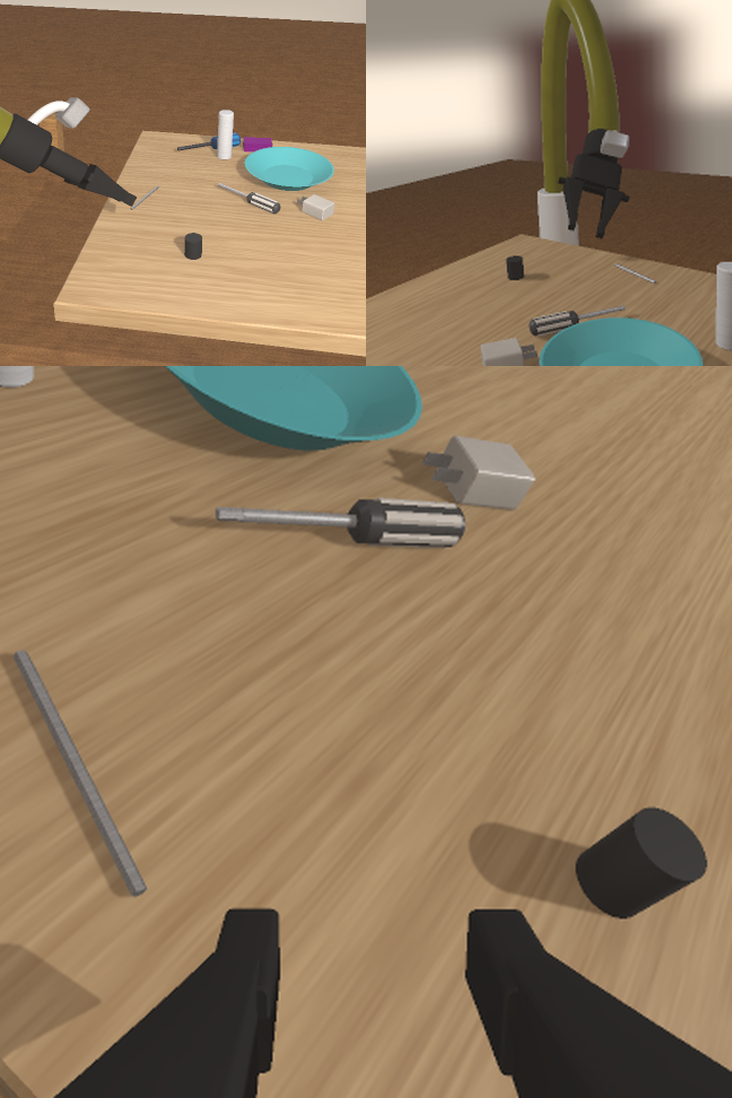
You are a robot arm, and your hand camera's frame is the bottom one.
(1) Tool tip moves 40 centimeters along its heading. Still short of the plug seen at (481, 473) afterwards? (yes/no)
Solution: no
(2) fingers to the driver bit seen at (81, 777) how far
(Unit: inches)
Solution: The Euclidean distance from the gripper fingertips to the driver bit seen at (81, 777) is 3.6 inches.
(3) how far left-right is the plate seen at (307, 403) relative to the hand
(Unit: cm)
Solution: The left/right displacement of the plate seen at (307, 403) relative to the tool tip is 1.6 centimeters to the left.
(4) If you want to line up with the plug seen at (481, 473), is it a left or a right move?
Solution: The side of the gripper that the plug seen at (481, 473) is on is the right.
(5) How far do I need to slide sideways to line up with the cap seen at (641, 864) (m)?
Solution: The left/right gap between the gripper fingers and the cap seen at (641, 864) measures 0.082 meters to the right.
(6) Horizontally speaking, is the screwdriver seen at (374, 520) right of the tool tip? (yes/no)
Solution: yes
